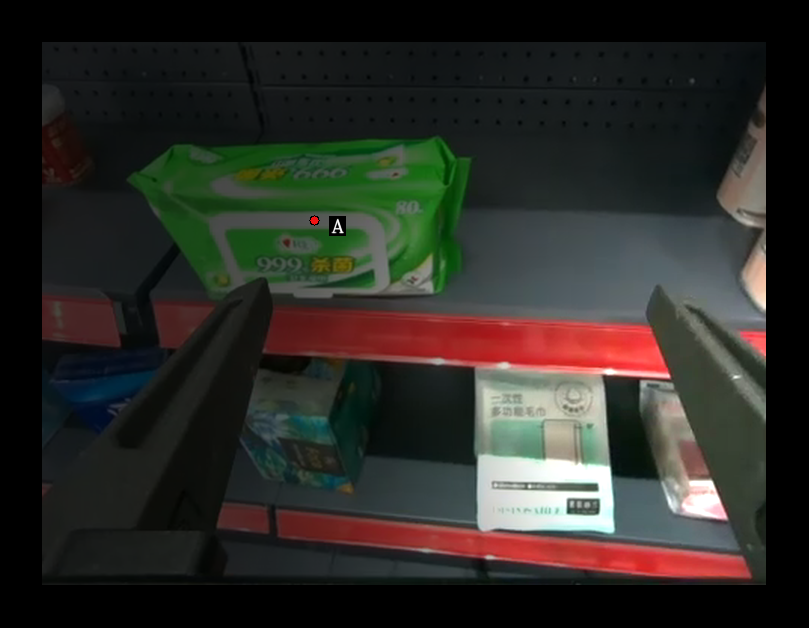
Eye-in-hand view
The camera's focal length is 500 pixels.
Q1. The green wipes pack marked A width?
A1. 10.5cm

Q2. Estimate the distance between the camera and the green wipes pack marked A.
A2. 31.0cm

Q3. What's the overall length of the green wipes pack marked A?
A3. 19.7cm

